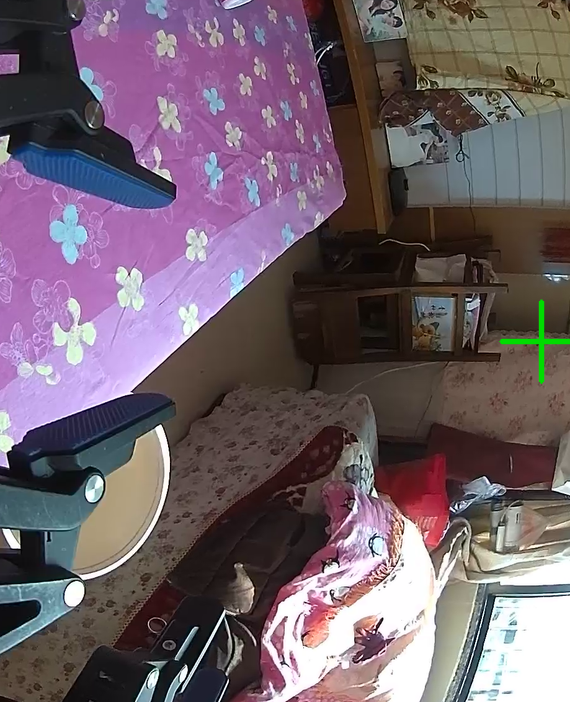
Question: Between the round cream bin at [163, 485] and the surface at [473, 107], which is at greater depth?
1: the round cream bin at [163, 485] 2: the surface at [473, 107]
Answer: 2: the surface at [473, 107]

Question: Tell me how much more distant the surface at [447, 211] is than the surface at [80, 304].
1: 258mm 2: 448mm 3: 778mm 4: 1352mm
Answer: 4: 1352mm

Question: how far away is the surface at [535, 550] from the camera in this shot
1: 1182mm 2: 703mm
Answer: 1: 1182mm

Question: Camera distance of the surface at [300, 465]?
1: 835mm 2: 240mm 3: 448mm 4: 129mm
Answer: 1: 835mm

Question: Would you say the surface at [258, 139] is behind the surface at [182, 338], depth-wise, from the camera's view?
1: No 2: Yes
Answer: 2: Yes

